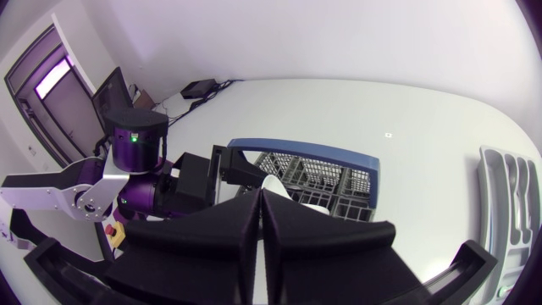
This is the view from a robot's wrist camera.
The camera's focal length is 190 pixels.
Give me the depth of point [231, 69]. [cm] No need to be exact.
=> Approximately 96 centimetres.
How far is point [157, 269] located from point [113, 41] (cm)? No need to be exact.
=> Approximately 240 centimetres.
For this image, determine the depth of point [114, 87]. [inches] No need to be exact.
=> Approximately 26 inches.
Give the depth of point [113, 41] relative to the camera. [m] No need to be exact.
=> Approximately 1.41 metres.
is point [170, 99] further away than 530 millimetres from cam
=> Yes.
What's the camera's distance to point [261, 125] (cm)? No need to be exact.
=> Approximately 64 centimetres.
